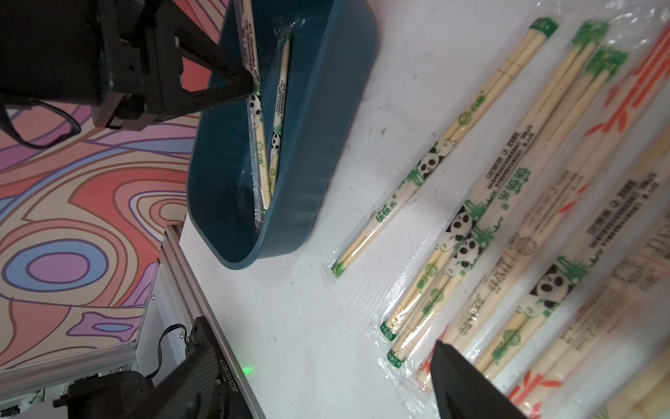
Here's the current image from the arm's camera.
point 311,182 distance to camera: 213 mm
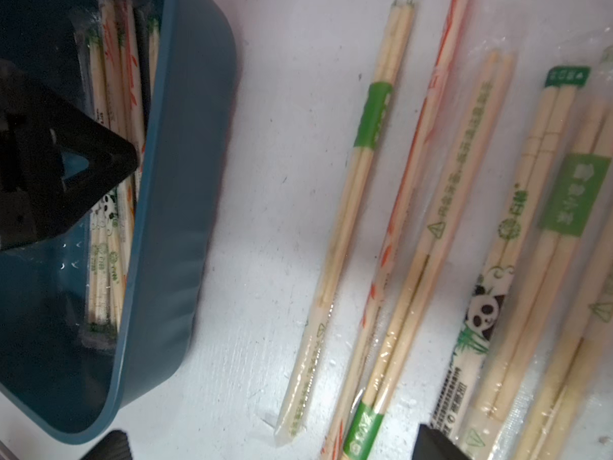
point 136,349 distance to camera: 151 mm
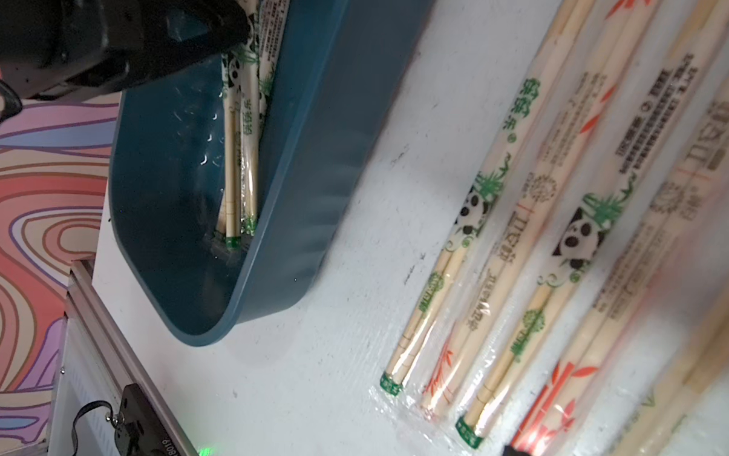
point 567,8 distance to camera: 160 mm
